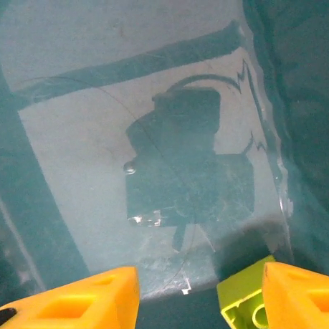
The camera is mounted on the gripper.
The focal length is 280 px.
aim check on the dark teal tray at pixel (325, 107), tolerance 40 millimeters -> No.
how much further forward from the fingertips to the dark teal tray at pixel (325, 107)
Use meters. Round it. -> 0.02 meters.
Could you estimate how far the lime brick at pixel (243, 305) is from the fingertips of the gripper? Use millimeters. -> 44 millimeters.
